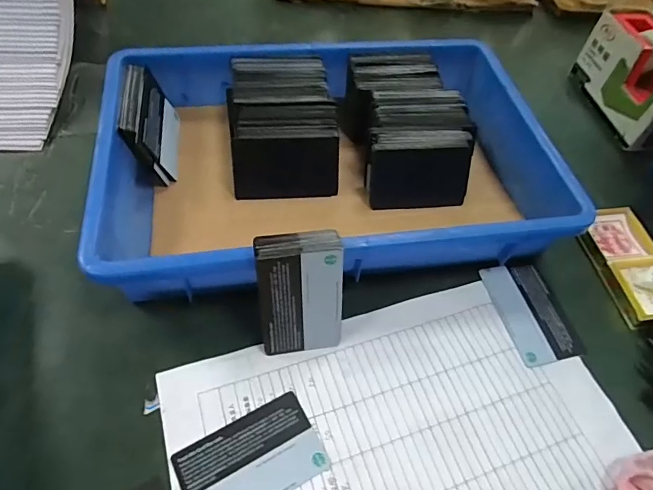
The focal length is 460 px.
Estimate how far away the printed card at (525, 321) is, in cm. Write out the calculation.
Edge pixels: (502, 266), (554, 361)
True size ≈ 8.5 cm
Apparent size = √((554 - 502)² + (361 - 266)²) = 108 px
Distance from the camera = focal length × true size / apparent size = 460 × 8.5 / 108 = 36.2 cm
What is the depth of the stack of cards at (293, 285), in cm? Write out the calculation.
Edge pixels: (298, 233), (298, 351)
True size ≈ 7.9 cm
Apparent size = 351 - 233 = 118 px
Distance from the camera = focal length × true size / apparent size = 460 × 7.9 / 118 = 30.8 cm
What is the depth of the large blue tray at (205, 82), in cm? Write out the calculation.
Edge pixels: (81, 224), (594, 204)
True size ≈ 45.0 cm
Apparent size = √((594 - 81)² + (224 - 204)²) = 513 px
Distance from the camera = focal length × true size / apparent size = 460 × 45.0 / 513 = 40.4 cm
